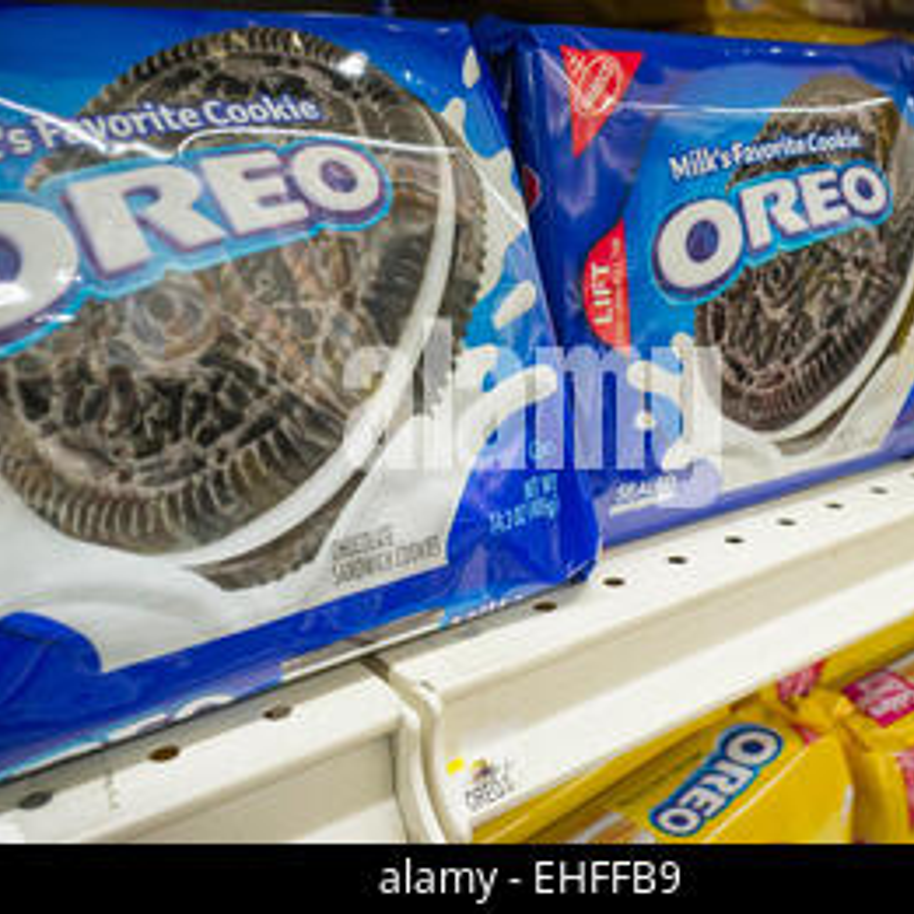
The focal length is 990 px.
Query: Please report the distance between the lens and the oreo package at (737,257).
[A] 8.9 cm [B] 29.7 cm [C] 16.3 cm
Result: [B] 29.7 cm
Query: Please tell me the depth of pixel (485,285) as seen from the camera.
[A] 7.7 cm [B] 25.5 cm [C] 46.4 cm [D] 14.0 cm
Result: [B] 25.5 cm
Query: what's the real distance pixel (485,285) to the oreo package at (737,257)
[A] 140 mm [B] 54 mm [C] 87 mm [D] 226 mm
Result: [C] 87 mm
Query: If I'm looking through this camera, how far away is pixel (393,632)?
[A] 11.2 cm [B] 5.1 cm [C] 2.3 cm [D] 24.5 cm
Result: [D] 24.5 cm
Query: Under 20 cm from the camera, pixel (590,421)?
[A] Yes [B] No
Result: [B] No
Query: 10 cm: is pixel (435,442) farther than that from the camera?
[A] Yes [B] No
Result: [A] Yes
